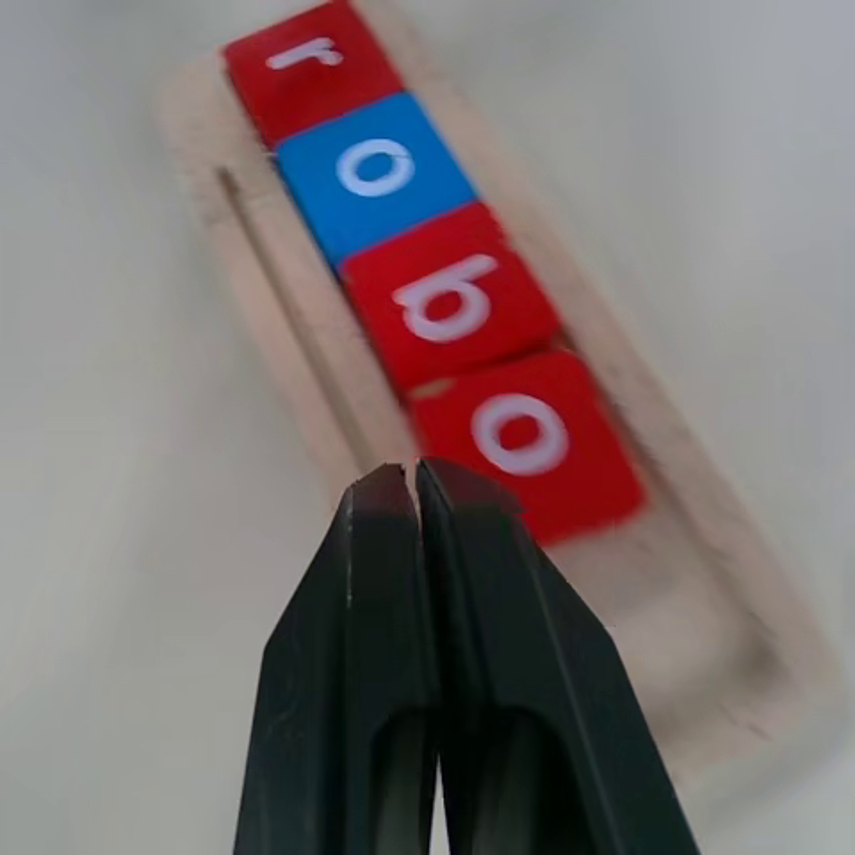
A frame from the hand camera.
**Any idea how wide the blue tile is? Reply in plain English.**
3 centimeters

